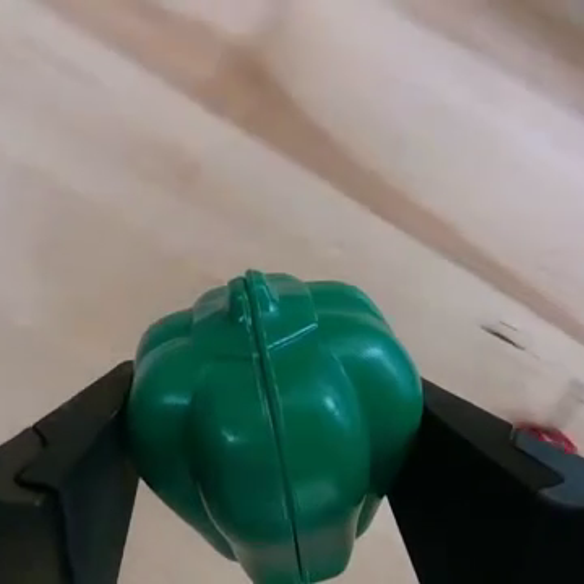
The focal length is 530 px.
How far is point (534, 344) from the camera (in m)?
0.177
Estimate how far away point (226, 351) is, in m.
0.080
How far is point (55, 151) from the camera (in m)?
0.164
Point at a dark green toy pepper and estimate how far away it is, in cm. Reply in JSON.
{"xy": [276, 399], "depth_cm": 7.4}
